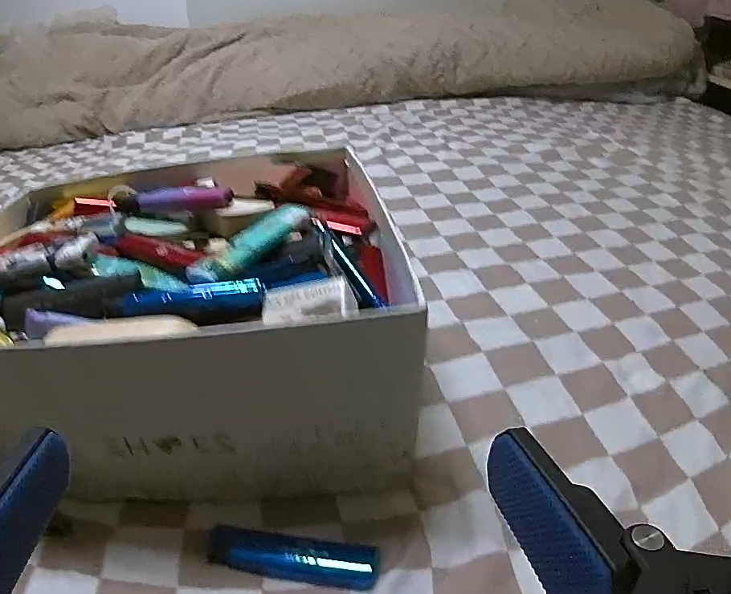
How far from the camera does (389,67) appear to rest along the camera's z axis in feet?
3.23

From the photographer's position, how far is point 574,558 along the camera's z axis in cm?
7.3

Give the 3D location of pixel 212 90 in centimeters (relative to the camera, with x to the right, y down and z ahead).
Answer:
(-32.4, -45.7, 98.4)

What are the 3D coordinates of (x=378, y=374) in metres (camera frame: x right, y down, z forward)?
(0.006, 0.033, 0.208)

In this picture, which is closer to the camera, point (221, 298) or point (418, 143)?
point (221, 298)

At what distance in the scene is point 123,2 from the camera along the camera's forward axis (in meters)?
1.07

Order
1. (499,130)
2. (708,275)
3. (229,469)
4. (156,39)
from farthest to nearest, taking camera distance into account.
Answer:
1. (156,39)
2. (499,130)
3. (708,275)
4. (229,469)

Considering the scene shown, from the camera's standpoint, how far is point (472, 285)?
41.5 centimetres

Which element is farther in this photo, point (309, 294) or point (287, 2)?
point (287, 2)

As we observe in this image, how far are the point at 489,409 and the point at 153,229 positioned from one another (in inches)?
9.19

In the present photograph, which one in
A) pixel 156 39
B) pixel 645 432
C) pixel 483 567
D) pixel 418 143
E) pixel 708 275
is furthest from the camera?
pixel 156 39

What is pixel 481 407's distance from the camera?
0.29 meters

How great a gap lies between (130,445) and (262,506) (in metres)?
0.08

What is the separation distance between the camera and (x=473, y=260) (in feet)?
1.49

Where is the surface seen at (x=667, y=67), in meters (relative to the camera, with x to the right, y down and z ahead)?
(0.792, -0.560, 0.989)

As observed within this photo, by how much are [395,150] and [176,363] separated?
24.86 inches

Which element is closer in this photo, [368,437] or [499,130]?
[368,437]

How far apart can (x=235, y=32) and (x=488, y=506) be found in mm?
1166

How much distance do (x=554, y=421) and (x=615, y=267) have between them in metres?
0.22

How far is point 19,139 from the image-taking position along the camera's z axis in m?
0.89

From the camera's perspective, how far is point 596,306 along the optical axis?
0.38 meters

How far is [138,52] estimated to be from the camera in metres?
0.97

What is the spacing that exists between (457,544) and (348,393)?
0.09 m
